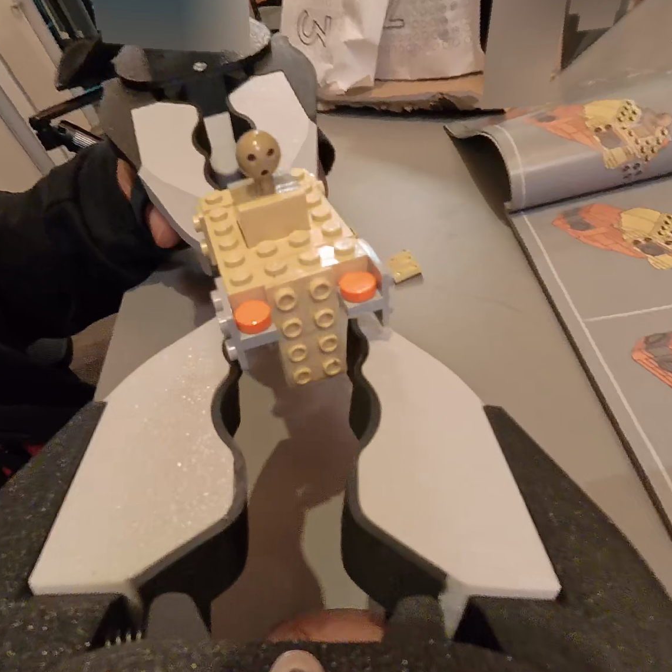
Input: So how far away from us is the surface at (20, 268) in this picture? Tell me briefly.
Output: About 31.7 cm.
Input: Check whether the distance from the camera to the surface at (485, 341) exceeds 11 cm. Answer yes or no.
Output: yes
Input: Please report the distance between the lens and the surface at (321, 622). Tell me briefly.
Output: About 15.2 cm.
Input: how far away is the surface at (367, 620) from the camera in this shot
Tell me briefly.
Output: 14.9 cm, roughly.
